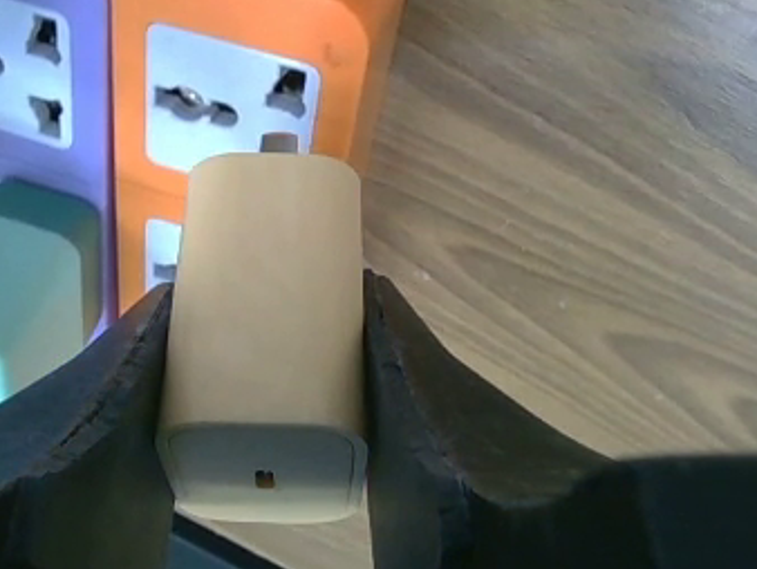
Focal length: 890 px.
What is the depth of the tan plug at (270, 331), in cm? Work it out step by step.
Actual span ≈ 2.6 cm
Edges: (171, 331), (361, 331)
Span in the image = 361 - 171 = 190 px
Depth = focal length × actual span / span in the image = 890 × 2.6 / 190 = 12.2 cm
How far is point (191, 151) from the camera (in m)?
0.180
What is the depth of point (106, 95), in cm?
17.9
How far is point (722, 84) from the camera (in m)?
0.171
